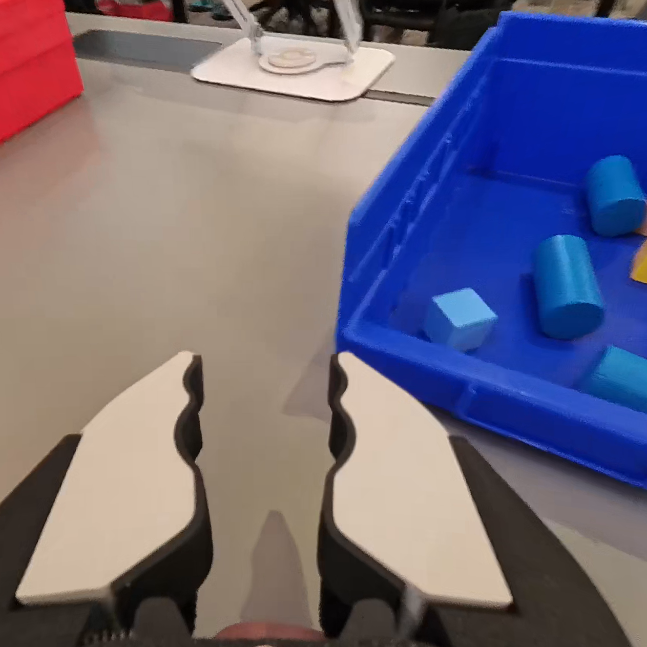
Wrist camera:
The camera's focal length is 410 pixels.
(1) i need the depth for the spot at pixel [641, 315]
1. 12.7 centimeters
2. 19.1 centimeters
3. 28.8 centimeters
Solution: 3
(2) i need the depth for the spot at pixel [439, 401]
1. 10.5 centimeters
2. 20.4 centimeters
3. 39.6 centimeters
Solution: 2
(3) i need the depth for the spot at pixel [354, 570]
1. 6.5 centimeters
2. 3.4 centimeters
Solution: 1
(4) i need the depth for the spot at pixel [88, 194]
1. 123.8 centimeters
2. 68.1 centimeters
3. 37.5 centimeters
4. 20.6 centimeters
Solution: 3
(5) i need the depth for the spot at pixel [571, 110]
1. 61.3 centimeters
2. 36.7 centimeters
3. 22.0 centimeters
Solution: 2
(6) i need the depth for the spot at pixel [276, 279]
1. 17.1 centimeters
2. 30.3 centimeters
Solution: 2
